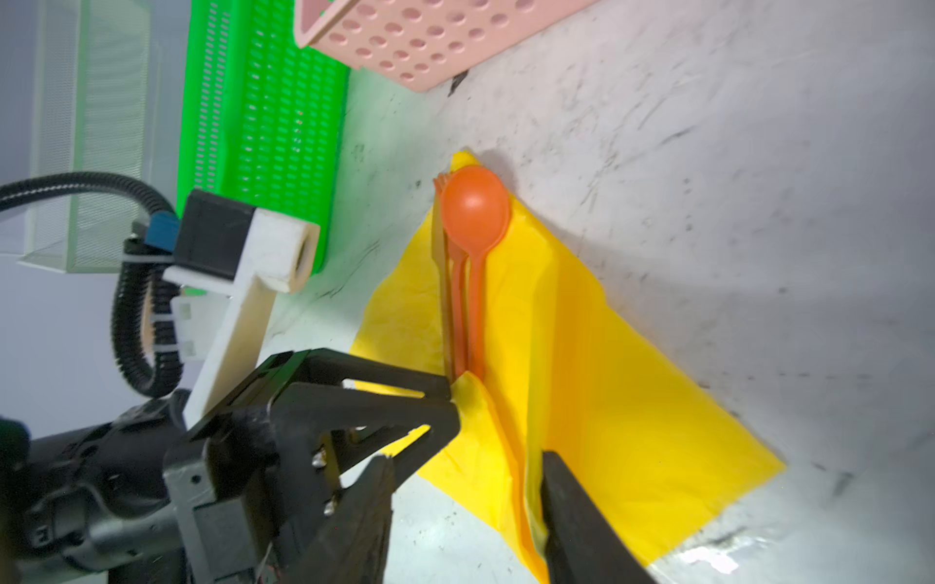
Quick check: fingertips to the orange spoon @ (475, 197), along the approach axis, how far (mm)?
112 mm
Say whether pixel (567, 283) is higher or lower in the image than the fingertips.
Higher
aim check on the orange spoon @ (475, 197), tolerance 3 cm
No
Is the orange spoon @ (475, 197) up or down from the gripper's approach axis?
Up
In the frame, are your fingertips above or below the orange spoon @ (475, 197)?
Below
